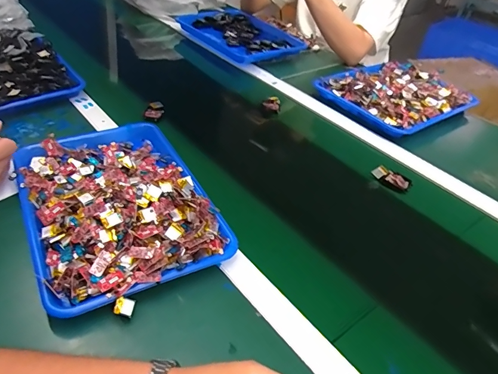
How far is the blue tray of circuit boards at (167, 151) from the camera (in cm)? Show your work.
Edges: (37, 288), (229, 225)
True size ≈ 29.3 cm
Size in the image = √((229 − 37)² + (288 − 225)²) = 202 px
Focal length ≈ 380 px
Distance from the camera = focal length × true size / size in the image = 380 × 29.3 / 202 = 55.1 cm
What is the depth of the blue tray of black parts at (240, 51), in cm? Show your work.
Edges: (176, 17), (307, 48)
True size ≈ 38.7 cm
Size in the image = √((307 − 176)² + (48 − 17)²) = 135 px
Distance from the camera = focal length × true size / size in the image = 380 × 38.7 / 135 = 108.9 cm
